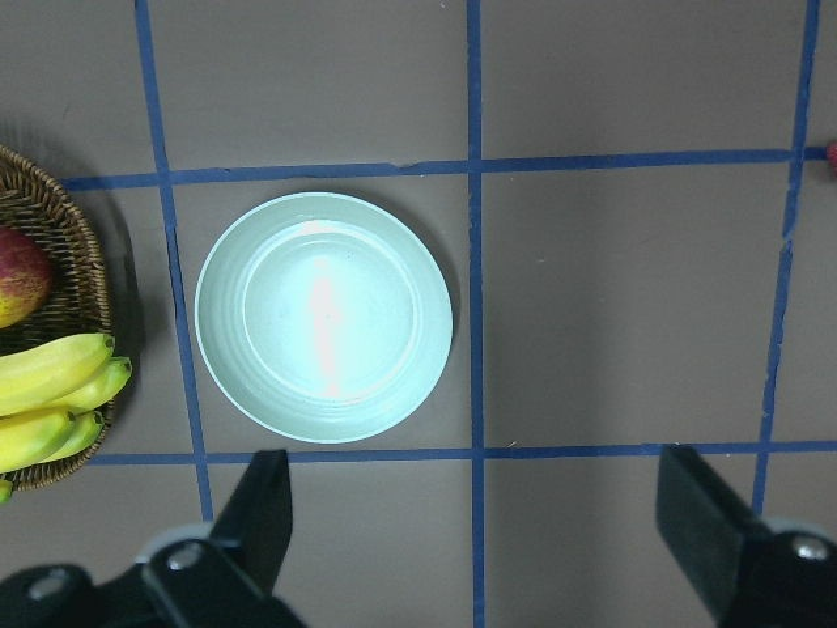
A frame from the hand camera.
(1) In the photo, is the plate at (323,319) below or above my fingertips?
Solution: The plate at (323,319) appears above the fingertips in the photo.
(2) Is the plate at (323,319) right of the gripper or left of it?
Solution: My answer: left.
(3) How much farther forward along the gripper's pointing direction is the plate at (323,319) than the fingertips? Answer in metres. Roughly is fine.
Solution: The plate at (323,319): 0.32 m.
